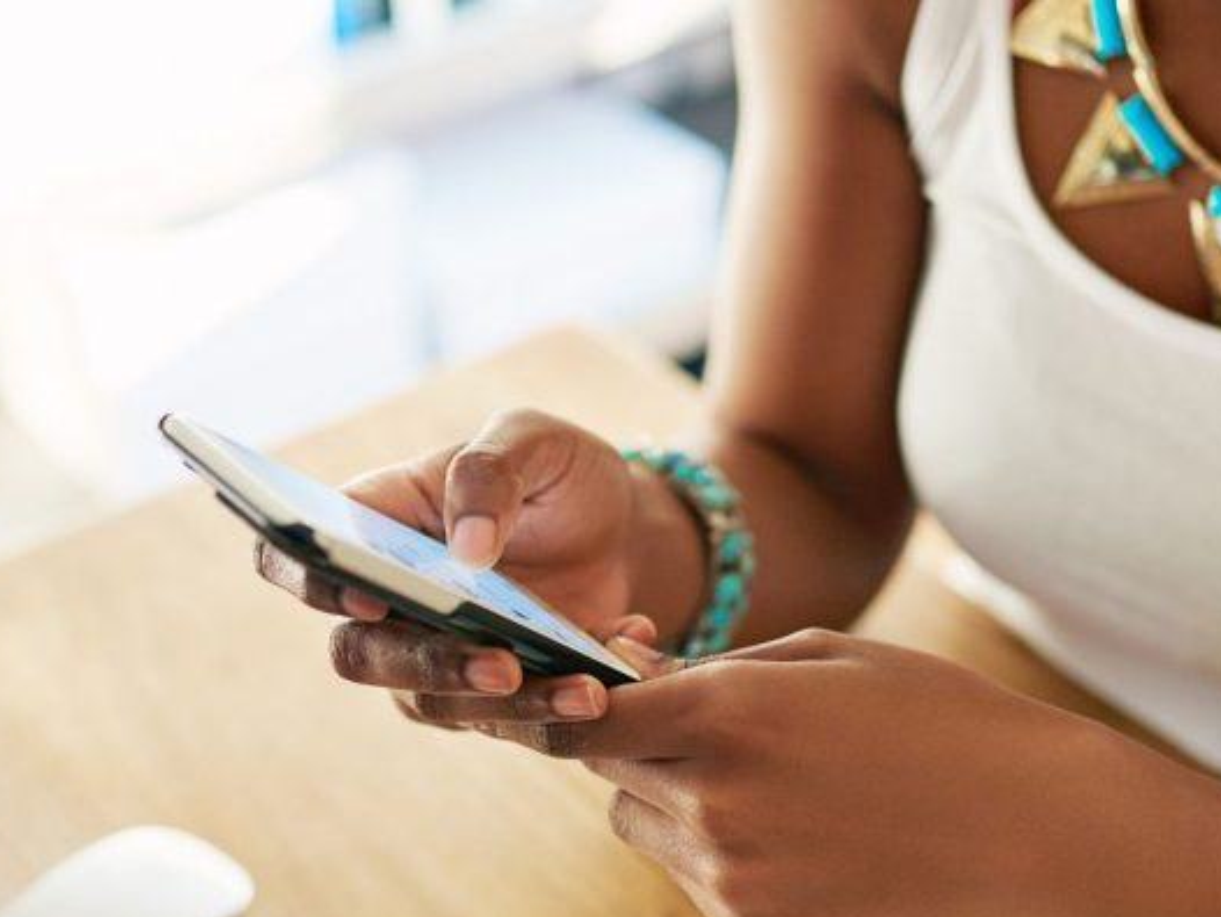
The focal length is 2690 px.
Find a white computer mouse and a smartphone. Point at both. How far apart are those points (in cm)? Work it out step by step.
White computer mouse: pixel (117, 913), depth: about 83.3 cm
Smartphone: pixel (386, 558), depth: about 63.7 cm
Offset across the image: about 13.9 cm
Depth offset = 83.3 - 63.7 = 19.6 cm
Straight-line distance = sqrt(offset across the image^2 + depth offset^2) = sqrt(13.9^2 + 19.6^2) = 24.0 cm
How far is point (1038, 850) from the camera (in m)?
0.745
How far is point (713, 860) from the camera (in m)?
0.727
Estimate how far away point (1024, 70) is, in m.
0.878
